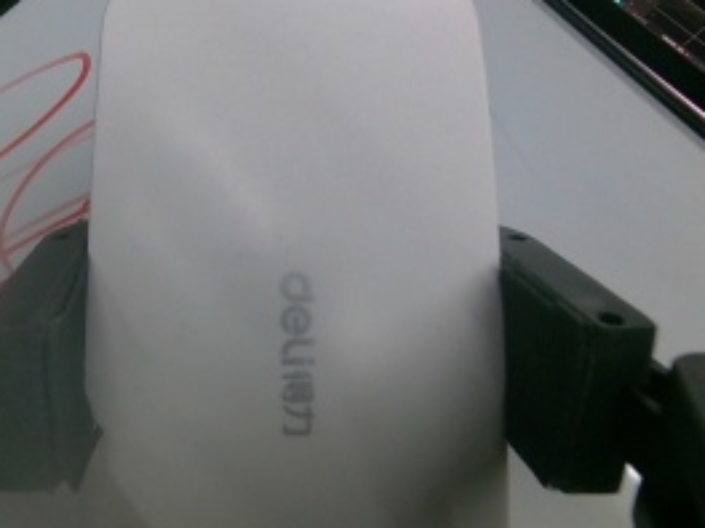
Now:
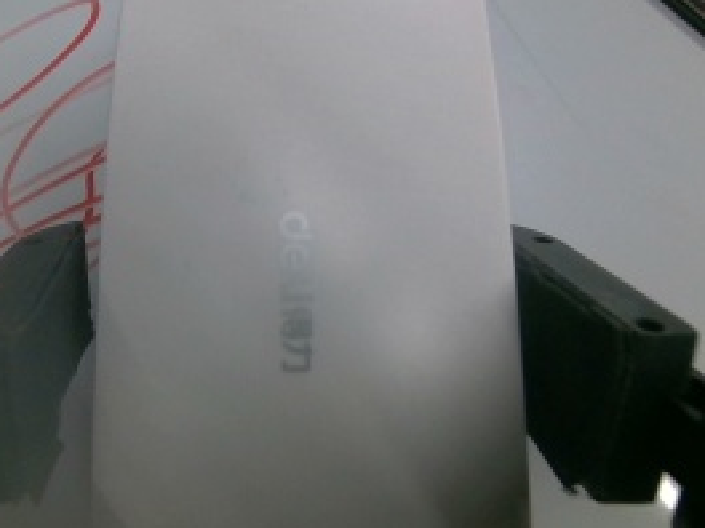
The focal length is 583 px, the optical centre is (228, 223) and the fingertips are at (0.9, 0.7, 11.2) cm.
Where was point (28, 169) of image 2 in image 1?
[22, 215]
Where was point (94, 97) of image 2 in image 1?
[82, 149]
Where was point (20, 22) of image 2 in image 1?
[16, 76]
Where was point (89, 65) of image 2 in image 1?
[79, 117]
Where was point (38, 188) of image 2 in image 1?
[32, 233]
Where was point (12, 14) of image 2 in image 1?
[9, 68]
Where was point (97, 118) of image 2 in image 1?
[84, 168]
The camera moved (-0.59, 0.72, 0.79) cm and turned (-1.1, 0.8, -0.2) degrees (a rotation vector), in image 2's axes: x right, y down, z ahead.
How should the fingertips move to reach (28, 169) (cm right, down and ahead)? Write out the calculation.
Match in image 1: (22, 215)
Lens distortion: small
With the camera's turn undone = (22, 215) rotated by (1.1, -0.8, 0.2) degrees = (13, 203)
Disparity in y = 203 - 169 = 34 px
Pixels from centre = 203 - 223 = -20 px
Depth = (focal length * move down - pixels from centre * move ahead) / disparity = (583 * 0.72 - (-20) * 0.79) / 34 = (419.76 - (-15.8)) / 34 = 435.56 / 34 = 12.8 cm
Right of the camera = (x - centre x) * depth / focal length = (28 - 228) * 12.8 / 583 = -4.4 cm
Down from the camera = (y - centre y) * depth / focal length = (169 - 223) * 12.8 / 583 = -1.2 cm
Offset = (right, down, depth) - fingertips = (-4.4, -1.2, 12.8) - (0.9, 0.7, 11.2) = (-5.3, -1.9, 1.6) cm
Between the fingers? no
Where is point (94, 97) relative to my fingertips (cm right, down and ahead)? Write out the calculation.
Match in image 1: (82, 149)
Lens distortion: small
With the camera's turn undone = (82, 149) rotated by (1.1, -0.8, 0.2) degrees = (73, 137)
Disparity in y = 137 - 97 = 40 px
Pixels from centre = 137 - 223 = -86 px
Depth = (focal length * move down - pixels from centre * move ahead) / disparity = (583 * 0.72 - (-86) * 0.79) / 40 = (419.76 - (-67.94)) / 40 = 487.7 / 40 = 12.2 cm
Right of the camera = (x - centre x) * depth / focal length = (94 - 228) * 12.2 / 583 = -2.8 cm
Down from the camera = (y - centre y) * depth / focal length = (97 - 223) * 12.2 / 583 = -2.6 cm
Offset = (right, down, depth) - fingertips = (-2.8, -2.6, 12.2) - (0.9, 0.7, 11.2) = (-3.7, -3.3, 1.0) cm
Between the fingers? no
